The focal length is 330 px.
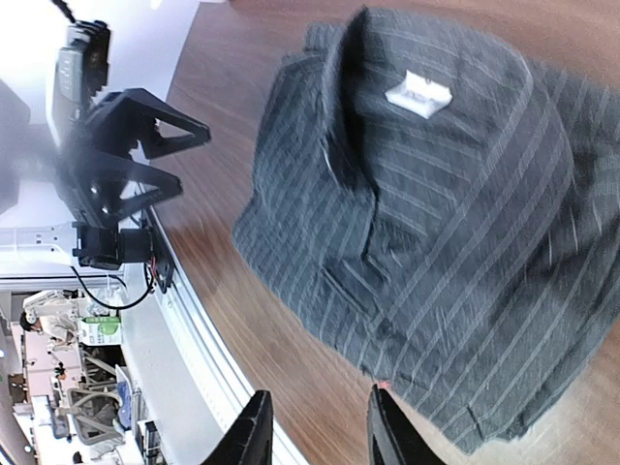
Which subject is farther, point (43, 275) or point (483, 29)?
point (43, 275)

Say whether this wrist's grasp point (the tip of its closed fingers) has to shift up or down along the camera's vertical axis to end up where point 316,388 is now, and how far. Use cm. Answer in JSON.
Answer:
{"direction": "down", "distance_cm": 8.3}

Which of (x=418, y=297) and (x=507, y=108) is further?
(x=418, y=297)

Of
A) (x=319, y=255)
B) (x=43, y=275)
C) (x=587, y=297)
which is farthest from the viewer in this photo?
(x=43, y=275)

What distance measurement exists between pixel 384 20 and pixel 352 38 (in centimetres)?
2.5

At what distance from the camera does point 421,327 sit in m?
0.154

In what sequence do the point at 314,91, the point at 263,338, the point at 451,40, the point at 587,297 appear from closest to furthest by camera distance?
the point at 587,297 < the point at 451,40 < the point at 314,91 < the point at 263,338

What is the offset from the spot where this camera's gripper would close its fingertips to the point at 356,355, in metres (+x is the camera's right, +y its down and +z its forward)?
(0.023, 0.019, 0.092)

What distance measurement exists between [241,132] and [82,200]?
19.6 centimetres

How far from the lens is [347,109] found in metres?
0.201

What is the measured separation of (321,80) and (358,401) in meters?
0.250

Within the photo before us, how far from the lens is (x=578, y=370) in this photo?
0.107 m

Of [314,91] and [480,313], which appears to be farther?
[314,91]

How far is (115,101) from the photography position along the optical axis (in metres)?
0.220

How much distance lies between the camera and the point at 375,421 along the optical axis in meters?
0.083

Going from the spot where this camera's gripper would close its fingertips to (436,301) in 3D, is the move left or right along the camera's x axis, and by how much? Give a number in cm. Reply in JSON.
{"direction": "right", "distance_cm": 5.7}

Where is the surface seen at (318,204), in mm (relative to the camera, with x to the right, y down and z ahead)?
(2, -17, 219)

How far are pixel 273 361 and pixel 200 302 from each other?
16.9cm

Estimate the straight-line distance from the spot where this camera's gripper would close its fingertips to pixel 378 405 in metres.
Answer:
0.020

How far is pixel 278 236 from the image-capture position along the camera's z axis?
9.69 inches

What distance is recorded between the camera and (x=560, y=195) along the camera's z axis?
0.365 feet

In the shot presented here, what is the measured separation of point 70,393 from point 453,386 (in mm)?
2914

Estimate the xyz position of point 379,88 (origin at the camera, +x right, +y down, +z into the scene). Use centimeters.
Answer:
(4.0, -8.7, 18.7)

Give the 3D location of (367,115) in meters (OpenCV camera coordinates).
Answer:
(0.032, -0.070, 0.192)

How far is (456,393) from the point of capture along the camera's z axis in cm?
14.3

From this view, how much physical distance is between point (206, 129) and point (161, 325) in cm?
44.6

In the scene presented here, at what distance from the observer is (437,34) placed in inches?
6.11
